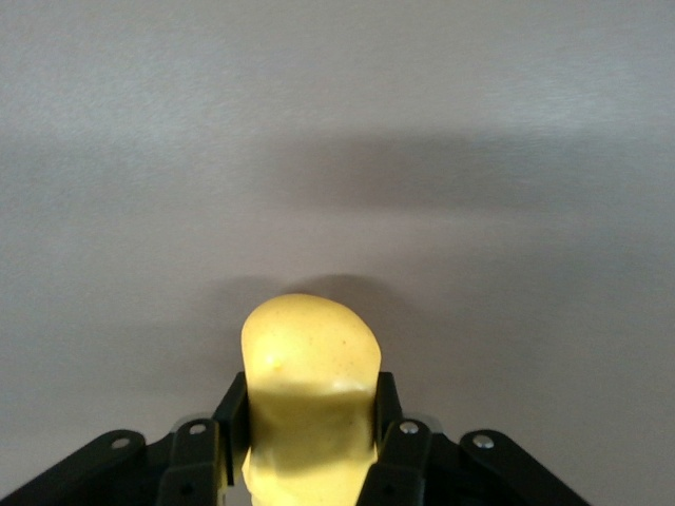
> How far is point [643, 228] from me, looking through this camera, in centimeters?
17.0
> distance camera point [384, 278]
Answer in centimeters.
17.5
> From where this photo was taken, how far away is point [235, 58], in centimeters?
15.2
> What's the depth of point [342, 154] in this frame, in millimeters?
162
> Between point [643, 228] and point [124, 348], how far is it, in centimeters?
23.0
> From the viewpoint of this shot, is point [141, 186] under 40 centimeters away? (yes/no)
yes
